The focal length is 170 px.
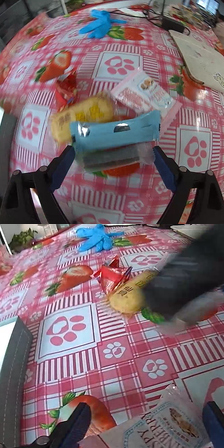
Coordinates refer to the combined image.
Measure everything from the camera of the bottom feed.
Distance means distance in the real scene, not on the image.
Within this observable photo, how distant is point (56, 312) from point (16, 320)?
58 millimetres

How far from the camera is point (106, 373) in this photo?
5.55 inches

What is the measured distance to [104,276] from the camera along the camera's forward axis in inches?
7.91

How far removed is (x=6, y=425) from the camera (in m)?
0.106

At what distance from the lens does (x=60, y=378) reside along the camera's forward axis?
14.8 cm

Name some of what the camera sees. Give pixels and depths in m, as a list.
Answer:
- counter [206, 347]: 0.135 m

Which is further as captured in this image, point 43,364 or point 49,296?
point 49,296

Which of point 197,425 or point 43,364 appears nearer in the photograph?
point 197,425

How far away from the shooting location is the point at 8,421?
0.365 feet

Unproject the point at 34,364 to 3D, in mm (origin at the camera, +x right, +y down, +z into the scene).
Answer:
(-82, 27, 166)

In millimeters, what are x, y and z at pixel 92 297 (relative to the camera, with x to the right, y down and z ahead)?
(-26, -49, 217)

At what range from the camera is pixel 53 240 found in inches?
19.99

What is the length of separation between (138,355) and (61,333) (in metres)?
0.089

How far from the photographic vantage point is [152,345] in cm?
14.9

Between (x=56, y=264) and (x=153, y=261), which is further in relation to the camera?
(x=56, y=264)

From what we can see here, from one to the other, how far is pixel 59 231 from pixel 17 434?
2.441 metres

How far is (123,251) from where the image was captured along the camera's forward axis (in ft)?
1.001

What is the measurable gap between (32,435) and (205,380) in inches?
5.86
